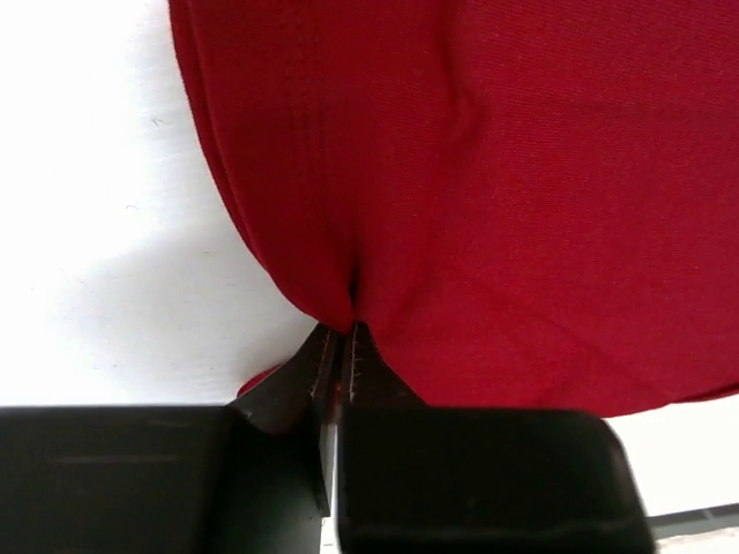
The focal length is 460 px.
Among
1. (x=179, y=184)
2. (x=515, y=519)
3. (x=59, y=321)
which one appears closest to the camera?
(x=515, y=519)

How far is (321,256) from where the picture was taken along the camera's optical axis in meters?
0.13

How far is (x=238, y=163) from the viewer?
0.377ft

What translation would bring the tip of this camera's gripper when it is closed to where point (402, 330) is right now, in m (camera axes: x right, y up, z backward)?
(0.020, 0.000, -0.006)

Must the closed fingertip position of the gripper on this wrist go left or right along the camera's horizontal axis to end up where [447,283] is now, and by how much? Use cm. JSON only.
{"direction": "right", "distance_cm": 3.3}

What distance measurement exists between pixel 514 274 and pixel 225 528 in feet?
0.42

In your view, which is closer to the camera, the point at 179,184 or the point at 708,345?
the point at 179,184

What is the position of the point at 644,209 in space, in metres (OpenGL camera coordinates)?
(0.088, 0.022, -0.140)

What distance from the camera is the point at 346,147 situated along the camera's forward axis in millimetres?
117

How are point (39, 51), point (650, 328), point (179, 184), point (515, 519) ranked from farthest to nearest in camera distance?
1. point (650, 328)
2. point (179, 184)
3. point (39, 51)
4. point (515, 519)

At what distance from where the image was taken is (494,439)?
3.2cm

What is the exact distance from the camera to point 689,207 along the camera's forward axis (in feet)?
0.46

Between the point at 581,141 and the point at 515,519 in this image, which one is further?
the point at 581,141

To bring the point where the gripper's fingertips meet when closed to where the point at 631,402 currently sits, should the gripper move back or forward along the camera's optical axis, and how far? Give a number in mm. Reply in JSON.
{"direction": "forward", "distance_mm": 45}

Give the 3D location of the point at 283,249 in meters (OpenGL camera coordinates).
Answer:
(-0.022, 0.009, -0.131)

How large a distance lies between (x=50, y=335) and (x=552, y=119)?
0.540 ft

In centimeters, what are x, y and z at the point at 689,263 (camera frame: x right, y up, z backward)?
(11.3, 0.6, -15.4)

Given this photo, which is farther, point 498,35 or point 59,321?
point 59,321

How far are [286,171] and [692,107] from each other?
4.37 inches

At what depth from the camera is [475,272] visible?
0.14 metres

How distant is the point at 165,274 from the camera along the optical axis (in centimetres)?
13.5

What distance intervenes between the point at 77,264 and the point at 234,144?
0.201 feet

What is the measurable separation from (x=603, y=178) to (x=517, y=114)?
1.41 inches

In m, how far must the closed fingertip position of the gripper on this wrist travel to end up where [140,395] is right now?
0.08

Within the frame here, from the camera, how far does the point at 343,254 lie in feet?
0.44

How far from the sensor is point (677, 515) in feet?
0.89

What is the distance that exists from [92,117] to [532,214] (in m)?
0.12
